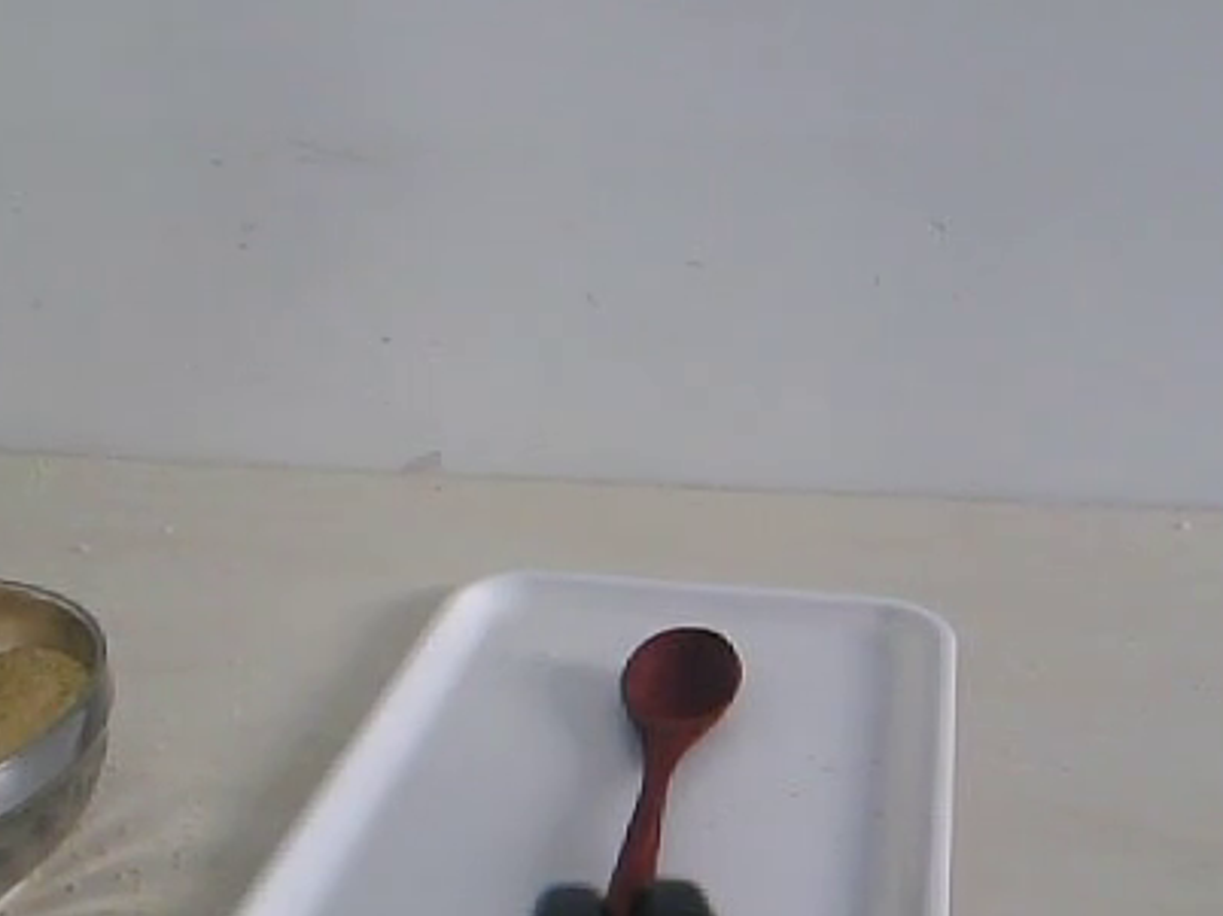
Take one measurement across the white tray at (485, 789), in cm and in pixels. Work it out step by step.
Physical size: about 19.7 cm
Opposite edges: (311, 803), (947, 870)
Size in the image = sqrt((947 - 311)^2 + (870 - 803)^2) = 640 px
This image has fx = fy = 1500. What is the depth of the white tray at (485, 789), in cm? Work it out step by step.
Depth = focal length * physical size / size in the image = 1500 * 19.7 / 640 = 46.2 cm
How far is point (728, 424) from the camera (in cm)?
68.8
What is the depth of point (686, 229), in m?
0.64
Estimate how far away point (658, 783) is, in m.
0.49
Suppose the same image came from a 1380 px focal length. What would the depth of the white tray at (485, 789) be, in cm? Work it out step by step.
Depth = focal length * physical size / size in the image = 1380 * 19.7 / 640 = 42.5 cm
